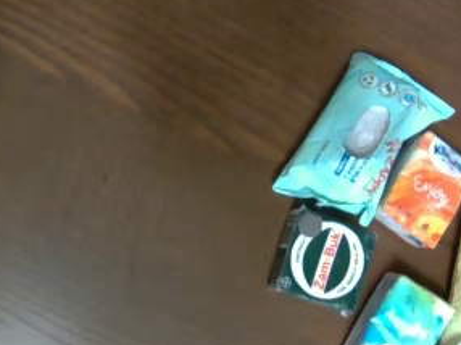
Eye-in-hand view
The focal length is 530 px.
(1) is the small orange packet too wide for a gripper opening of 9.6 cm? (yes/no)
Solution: No
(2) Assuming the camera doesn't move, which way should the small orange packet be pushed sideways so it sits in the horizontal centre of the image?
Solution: Left
